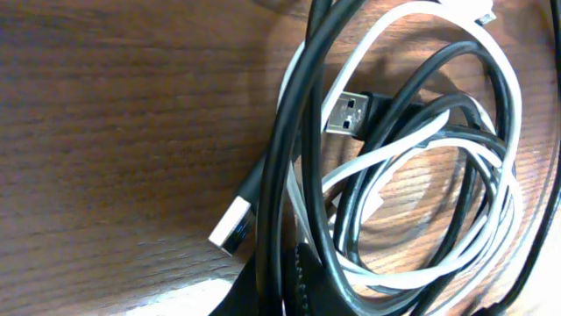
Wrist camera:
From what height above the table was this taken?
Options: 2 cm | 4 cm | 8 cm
8 cm
